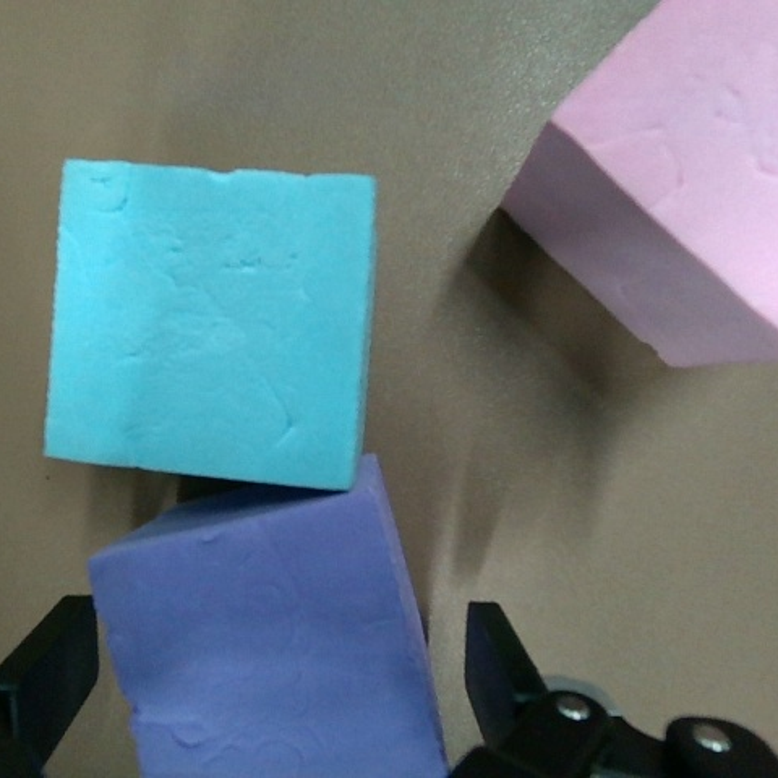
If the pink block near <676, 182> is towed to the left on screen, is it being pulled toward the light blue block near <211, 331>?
yes
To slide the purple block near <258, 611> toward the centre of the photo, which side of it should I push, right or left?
left
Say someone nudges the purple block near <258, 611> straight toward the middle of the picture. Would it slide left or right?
right
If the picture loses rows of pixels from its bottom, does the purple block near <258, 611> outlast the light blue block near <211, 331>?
no
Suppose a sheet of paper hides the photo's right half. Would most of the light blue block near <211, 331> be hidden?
no
